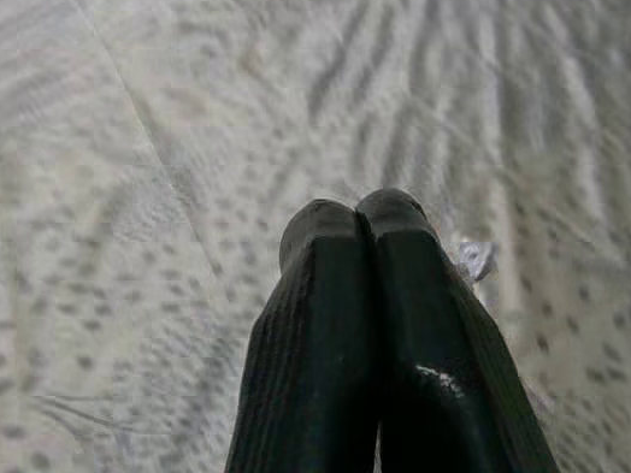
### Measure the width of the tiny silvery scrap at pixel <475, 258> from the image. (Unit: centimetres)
1.9

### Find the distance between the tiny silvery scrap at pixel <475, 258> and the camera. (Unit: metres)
0.266

